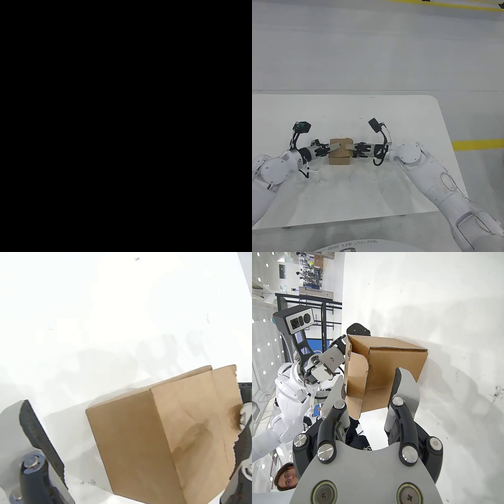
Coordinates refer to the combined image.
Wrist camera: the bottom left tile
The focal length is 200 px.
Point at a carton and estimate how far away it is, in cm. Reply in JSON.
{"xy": [169, 441], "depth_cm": 11.4}
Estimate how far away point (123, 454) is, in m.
0.148
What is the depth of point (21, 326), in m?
0.147
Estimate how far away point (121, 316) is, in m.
0.215
